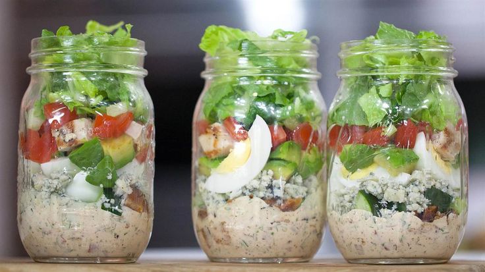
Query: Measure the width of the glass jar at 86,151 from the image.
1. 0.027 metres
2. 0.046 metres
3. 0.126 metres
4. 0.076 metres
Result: 4
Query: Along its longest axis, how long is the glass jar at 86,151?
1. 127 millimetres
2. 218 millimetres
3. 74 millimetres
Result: 1
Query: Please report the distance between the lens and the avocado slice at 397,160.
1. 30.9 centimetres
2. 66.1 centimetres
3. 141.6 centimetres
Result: 2
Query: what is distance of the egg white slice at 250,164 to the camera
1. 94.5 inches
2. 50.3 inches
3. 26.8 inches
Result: 3
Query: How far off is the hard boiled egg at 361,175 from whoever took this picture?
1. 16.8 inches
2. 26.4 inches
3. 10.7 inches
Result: 2
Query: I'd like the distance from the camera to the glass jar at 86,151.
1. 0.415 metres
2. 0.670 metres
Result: 2
